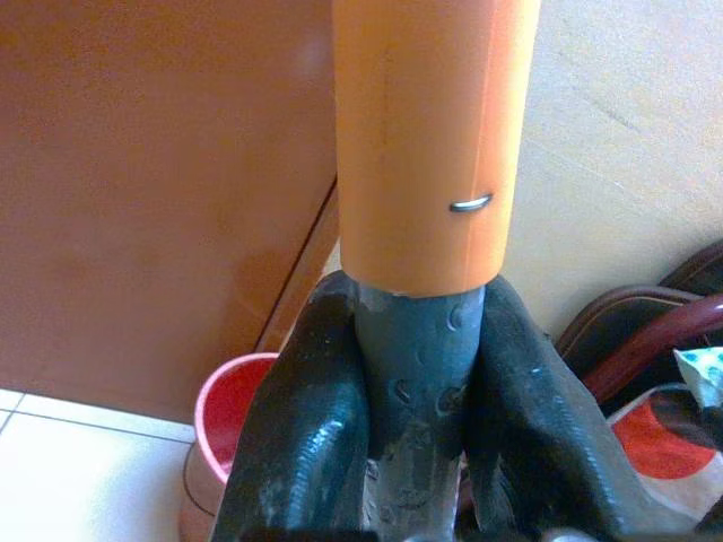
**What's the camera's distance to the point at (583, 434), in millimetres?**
About 57 millimetres.

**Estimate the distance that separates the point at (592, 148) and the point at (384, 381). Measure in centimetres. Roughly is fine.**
About 65 centimetres.

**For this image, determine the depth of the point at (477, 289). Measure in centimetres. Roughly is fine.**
About 6 centimetres.

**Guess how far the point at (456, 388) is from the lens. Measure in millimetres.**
About 69 millimetres.

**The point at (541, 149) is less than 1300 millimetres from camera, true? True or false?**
True.

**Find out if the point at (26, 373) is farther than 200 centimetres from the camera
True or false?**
False.

